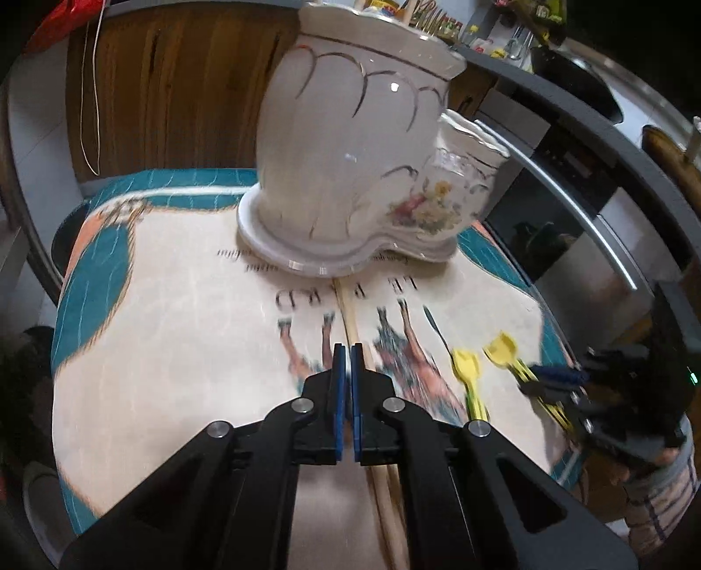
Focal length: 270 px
Has pixel x=177, y=357 got more than 5 cm of space between it and the camera? (Y/N) -> Y
Camera distance of pixel x=328, y=121? -> 9.2 cm
Give me the depth of pixel x=157, y=251. -> 13.9 cm
Could you estimate how far pixel x=342, y=244 is from the camera? -> 15.8 cm
Which is at less depth: pixel x=376, y=158 or pixel x=319, y=336? -> Pixel x=376, y=158
Judging from the image, how far is pixel x=342, y=244 from pixel x=177, y=357? -> 11.1 cm
Next, the distance between pixel x=319, y=336 and pixel x=328, y=121. -> 11.1 cm
